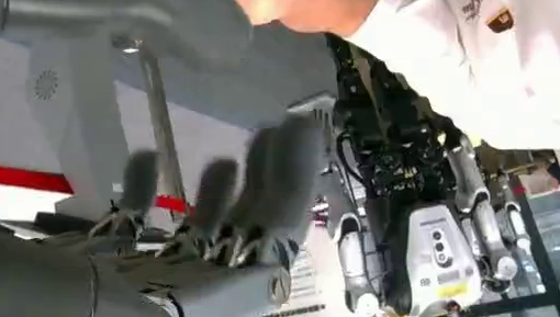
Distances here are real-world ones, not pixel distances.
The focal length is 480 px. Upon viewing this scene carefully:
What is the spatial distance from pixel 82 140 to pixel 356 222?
1066 millimetres

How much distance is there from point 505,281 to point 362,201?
0.619 meters

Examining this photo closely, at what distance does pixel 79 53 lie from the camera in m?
1.351

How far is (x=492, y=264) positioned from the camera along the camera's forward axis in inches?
74.41

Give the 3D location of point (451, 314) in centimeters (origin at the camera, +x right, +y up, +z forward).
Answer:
(63.5, -58.1, 179.9)

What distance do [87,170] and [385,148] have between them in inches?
47.16

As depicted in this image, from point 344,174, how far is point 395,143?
0.253m

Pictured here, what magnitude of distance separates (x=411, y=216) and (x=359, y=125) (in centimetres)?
42.6

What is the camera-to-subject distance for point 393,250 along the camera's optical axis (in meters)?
1.840

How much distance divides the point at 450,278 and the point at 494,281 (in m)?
0.273

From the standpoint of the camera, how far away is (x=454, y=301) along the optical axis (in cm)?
175.1

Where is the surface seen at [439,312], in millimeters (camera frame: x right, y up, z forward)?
(583, -566, 1776)

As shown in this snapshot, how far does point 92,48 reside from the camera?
55.20 inches

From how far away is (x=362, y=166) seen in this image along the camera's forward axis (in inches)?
77.59

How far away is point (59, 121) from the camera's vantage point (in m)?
1.311

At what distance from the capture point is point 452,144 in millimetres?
2158

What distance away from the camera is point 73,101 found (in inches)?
50.30

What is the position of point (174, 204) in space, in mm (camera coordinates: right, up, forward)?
(-410, -178, 1805)
